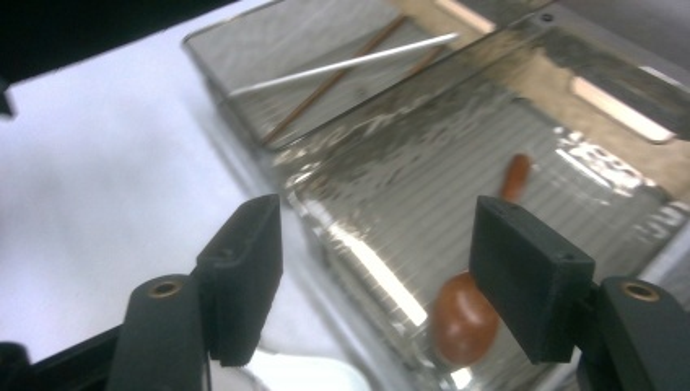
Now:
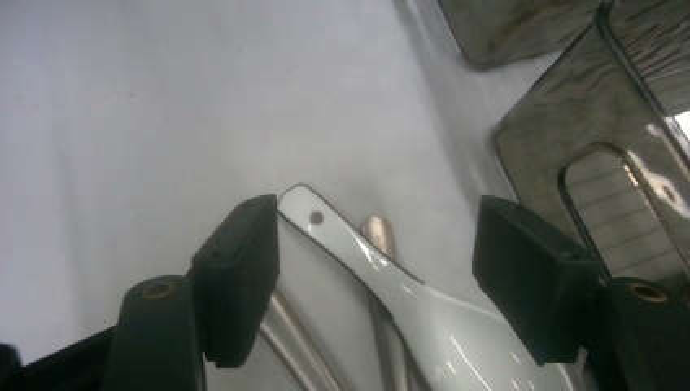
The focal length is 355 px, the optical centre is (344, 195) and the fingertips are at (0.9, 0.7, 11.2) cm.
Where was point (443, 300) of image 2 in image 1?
[291, 360]
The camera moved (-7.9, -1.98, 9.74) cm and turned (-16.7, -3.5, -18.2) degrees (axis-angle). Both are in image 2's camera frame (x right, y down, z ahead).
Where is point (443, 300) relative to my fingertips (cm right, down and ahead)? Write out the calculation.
In image 1: (291, 360)
Lens distortion: small
With the camera's turn undone = (291, 360) rotated by (16.7, 3.5, 18.2) degrees = (287, 228)
Disparity in x = 287 - 443 = -156 px
Pixels from centre = 287 - 344 = -57 px
Depth = (focal length * move right - pixels from centre * move ahead) / disparity = (355 * (-7.9) - (-57) * 9.74) / (-156) = (-2804.5 - (-555.18)) / (-156) = -2249.32 / (-156) = 14.4 cm
Right of the camera = (x - centre x) * depth / focal length = (443 - 344) * 14.4 / 355 = 4.0 cm
Down from the camera = (y - centre y) * depth / focal length = (300 - 195) * 14.4 / 355 = 4.3 cm
From the fingertips = (right, down, depth) - fingertips = (4.0, 4.3, 14.4) - (0.9, 0.7, 11.2) = (3.1, 3.6, 3.2) cm
Is that point where the fingertips would close? no
